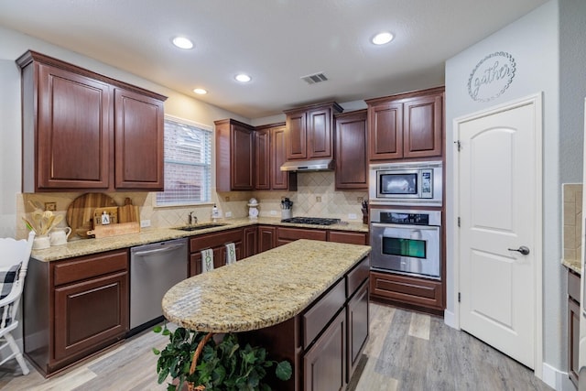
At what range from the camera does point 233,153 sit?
13.4ft

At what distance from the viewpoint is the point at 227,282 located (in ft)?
4.46

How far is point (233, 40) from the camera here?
236cm

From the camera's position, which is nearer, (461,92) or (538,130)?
(538,130)

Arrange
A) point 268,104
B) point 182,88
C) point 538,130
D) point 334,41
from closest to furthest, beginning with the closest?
point 538,130
point 334,41
point 182,88
point 268,104

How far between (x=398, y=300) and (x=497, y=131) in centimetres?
204

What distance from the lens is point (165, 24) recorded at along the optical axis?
2119 mm

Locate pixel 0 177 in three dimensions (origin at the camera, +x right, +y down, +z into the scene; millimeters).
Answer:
(-2355, -147, 2119)

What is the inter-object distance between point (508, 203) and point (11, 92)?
13.8 ft

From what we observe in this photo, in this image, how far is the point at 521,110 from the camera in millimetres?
2051

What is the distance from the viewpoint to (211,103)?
407 centimetres

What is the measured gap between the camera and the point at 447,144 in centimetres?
272

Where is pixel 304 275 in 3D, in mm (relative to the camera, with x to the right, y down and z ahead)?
(63, 441, 1458)

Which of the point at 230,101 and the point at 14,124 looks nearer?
the point at 14,124

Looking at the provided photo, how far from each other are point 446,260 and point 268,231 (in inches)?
90.5

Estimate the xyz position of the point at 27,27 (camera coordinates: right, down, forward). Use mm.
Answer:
(-2168, -1378, 2152)

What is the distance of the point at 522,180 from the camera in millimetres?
2070

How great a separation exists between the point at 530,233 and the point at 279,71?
110 inches

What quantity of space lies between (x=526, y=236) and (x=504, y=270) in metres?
0.35

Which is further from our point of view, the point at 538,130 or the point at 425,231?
the point at 425,231

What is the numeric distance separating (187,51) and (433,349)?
3.54 m

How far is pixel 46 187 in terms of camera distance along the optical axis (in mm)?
2111

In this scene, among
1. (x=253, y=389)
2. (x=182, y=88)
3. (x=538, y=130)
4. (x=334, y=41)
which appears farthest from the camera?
(x=182, y=88)
